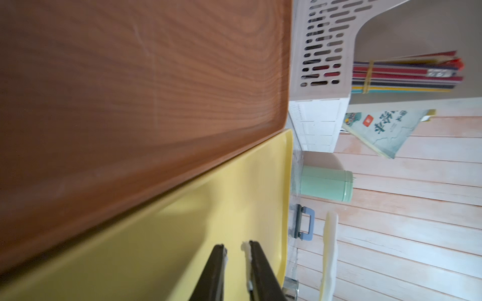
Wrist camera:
claw tip to the brown tray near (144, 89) distance: 8.7cm
